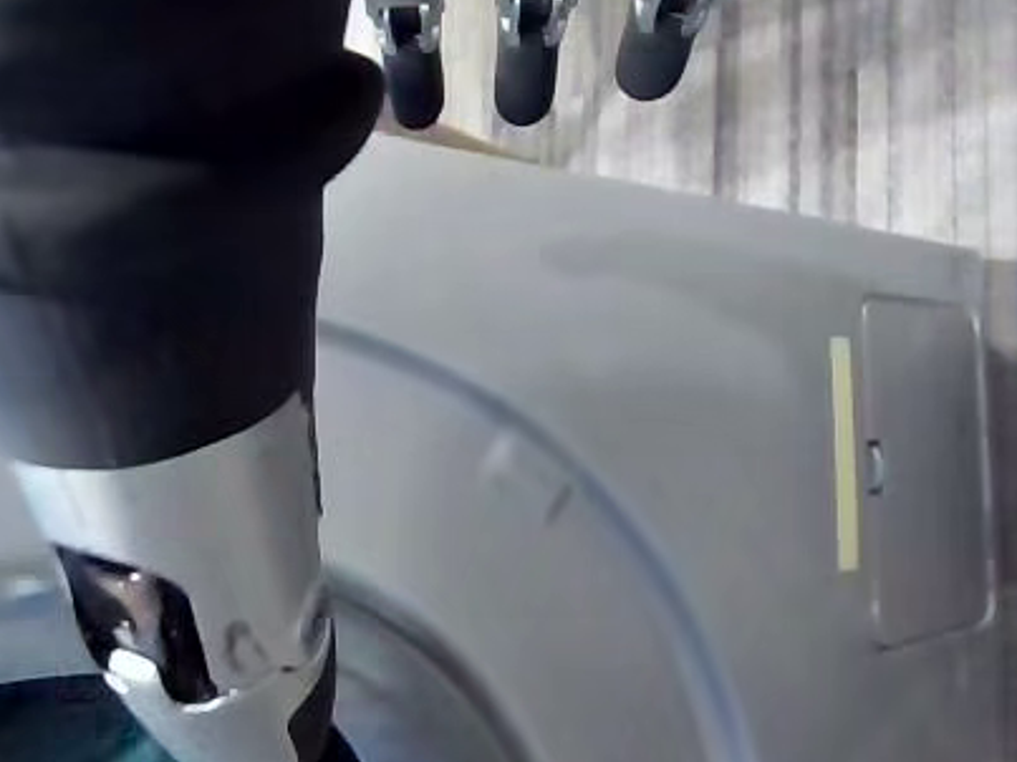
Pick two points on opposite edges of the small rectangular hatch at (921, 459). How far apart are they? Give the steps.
Actual size ~ 16.1 cm
Opposite edges: (914, 299), (929, 637)
Apparent size = sqrt((929 - 914)**2 + (637 - 299)**2) = 338 px
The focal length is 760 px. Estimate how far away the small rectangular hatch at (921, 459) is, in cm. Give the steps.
Depth = focal length * actual size / apparent size = 760 * 16.1 / 338 = 36.2 cm
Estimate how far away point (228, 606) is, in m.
0.070
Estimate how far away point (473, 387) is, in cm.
24.9
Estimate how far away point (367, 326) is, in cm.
23.4
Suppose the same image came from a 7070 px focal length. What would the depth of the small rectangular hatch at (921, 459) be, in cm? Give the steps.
Depth = focal length * actual size / apparent size = 7070 * 16.1 / 338 = 336.8 cm
